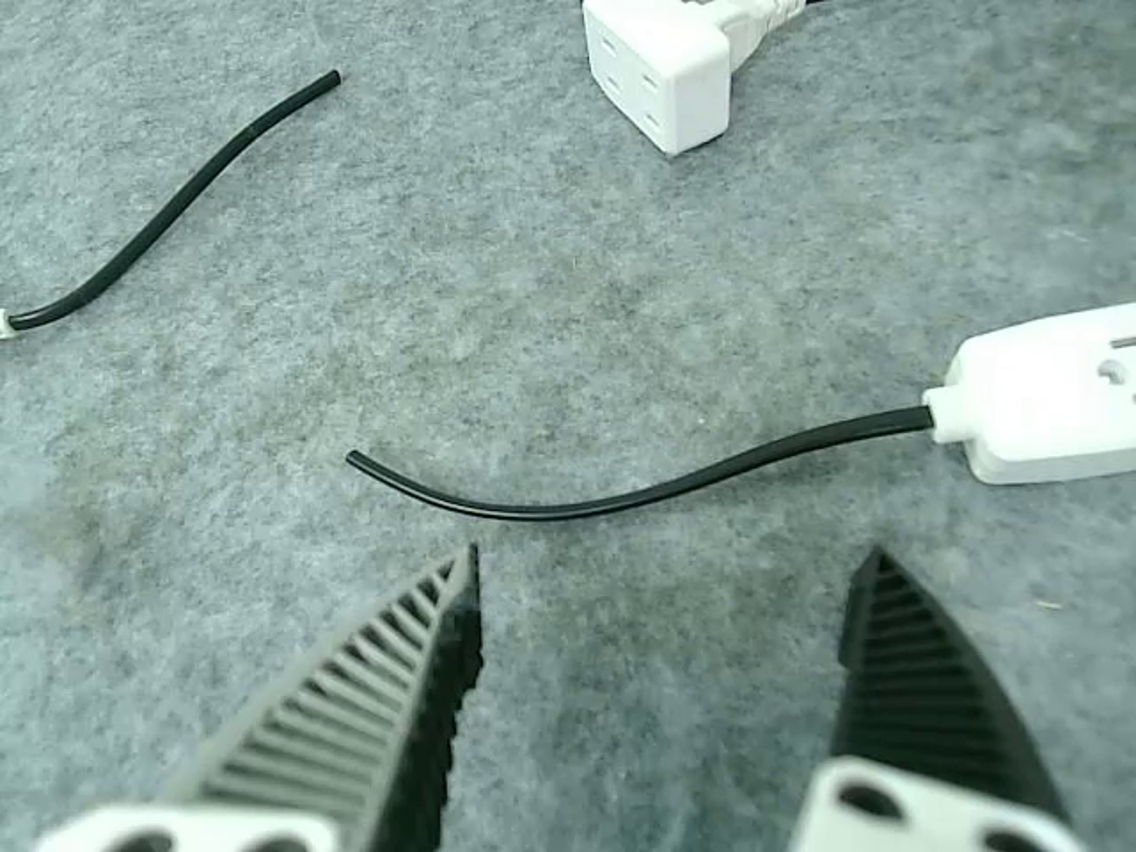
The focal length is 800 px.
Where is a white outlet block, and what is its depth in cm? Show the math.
Location: (1046, 389)
Edge pixels: (1025, 324), (1045, 481)
Apparent span = sqrt((1045 - 1025)**2 + (481 - 324)**2) = 158 px
Actual span ~ 3.1 cm
Depth = focal length * actual span / apparent span = 800 * 3.1 / 158 = 15.7 cm
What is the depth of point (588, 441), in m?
0.19
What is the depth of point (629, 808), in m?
0.15
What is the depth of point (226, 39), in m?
0.29
